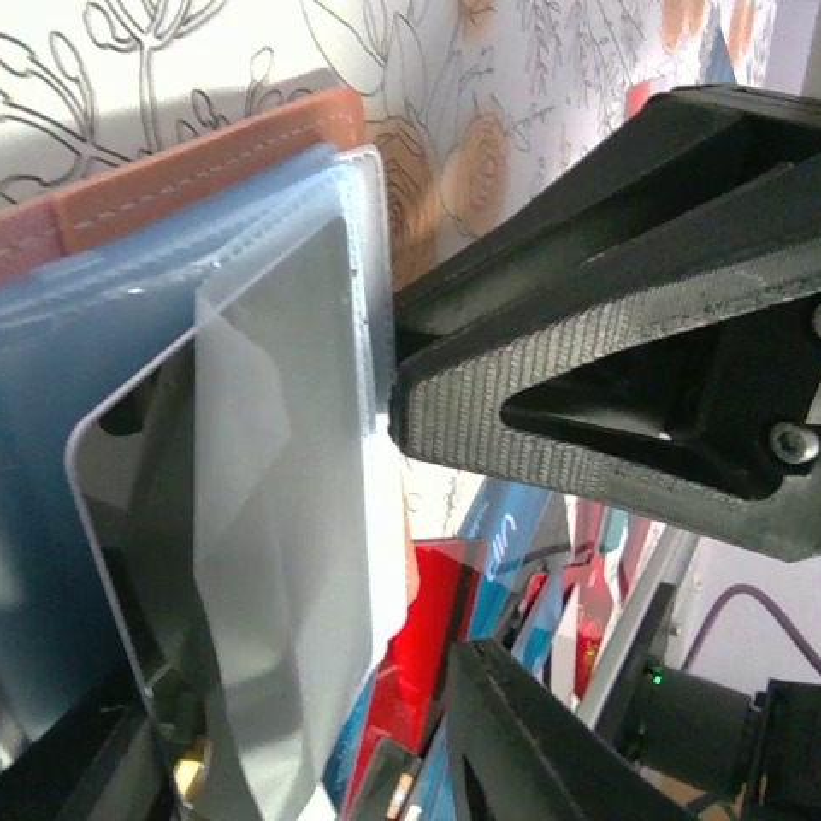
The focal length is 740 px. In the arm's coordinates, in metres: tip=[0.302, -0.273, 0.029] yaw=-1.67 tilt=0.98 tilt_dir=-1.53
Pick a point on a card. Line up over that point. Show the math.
Card: pixel (265, 515)
Where the gripper would land: (261, 649)
Gap right in the picture: about 0.002 m
Gap up in the picture: about 0.019 m
Picture right, in the arm's axes = (cos(yaw), sin(yaw)) = (cos(-1.67), sin(-1.67)) = (-0.099, -0.995)
Picture up, in the arm's axes = (-sin(yaw), cos(yaw)) = (0.995, -0.099)
Move = gap right * picture right + gap up * picture up = 0.002 * (-0.099, -0.995) + 0.019 * (0.995, -0.099) = (0.019, -0.004) m
Goal = tip + move = (0.302, -0.273) + (0.019, -0.004) = (0.321, -0.277) m
Length of the move = sqrt(0.019^2 + (-0.004)^2) = 0.019 m
Already lined up (within 0.02 m)? 0.019 < 0.02, so yes
